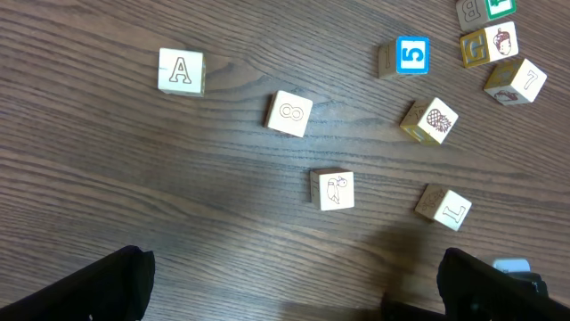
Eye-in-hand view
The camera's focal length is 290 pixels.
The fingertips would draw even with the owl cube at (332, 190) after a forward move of 13.4 centimeters.
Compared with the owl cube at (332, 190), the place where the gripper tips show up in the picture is lower.
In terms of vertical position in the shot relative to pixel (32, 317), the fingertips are further up.
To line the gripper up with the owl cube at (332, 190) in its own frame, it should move 3.9 centimeters to the right and 5.5 centimeters down.
